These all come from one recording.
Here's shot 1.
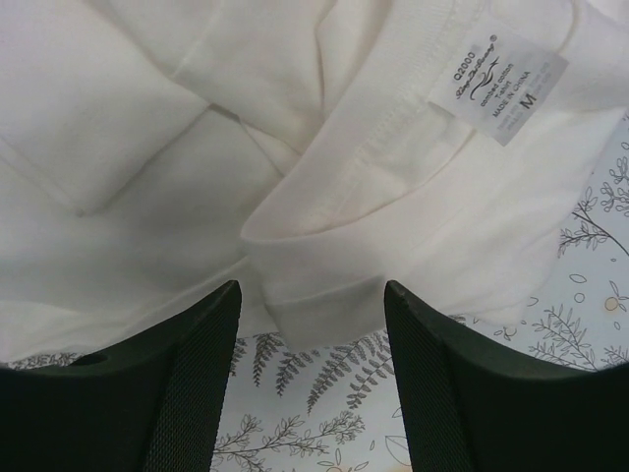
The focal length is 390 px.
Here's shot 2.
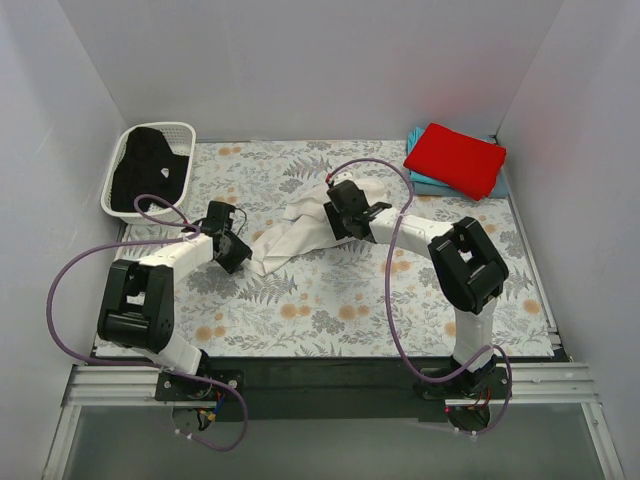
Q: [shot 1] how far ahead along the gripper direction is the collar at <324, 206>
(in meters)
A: 0.029 m.
